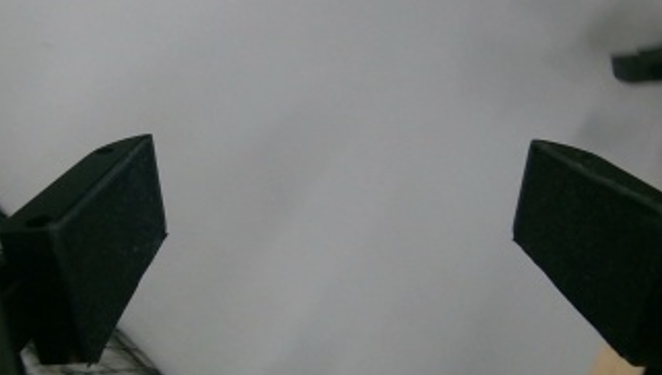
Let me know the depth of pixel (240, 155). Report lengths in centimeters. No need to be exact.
26 cm

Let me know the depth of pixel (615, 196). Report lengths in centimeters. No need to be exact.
8 cm

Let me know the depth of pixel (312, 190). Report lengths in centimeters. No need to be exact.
26 cm

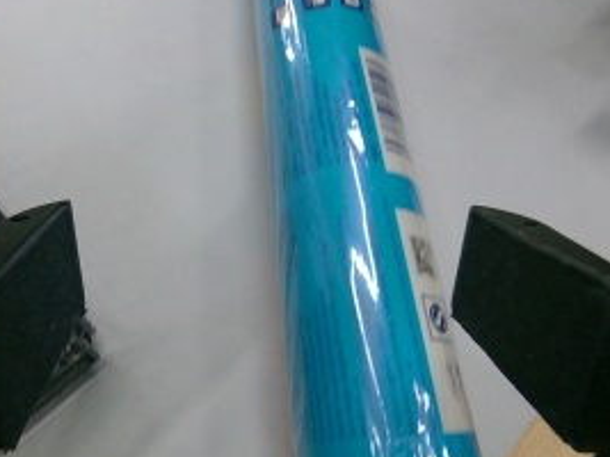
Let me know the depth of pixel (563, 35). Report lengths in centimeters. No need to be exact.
32 cm

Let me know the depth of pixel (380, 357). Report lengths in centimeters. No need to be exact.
16 cm

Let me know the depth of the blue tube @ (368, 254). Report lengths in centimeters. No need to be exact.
17 cm

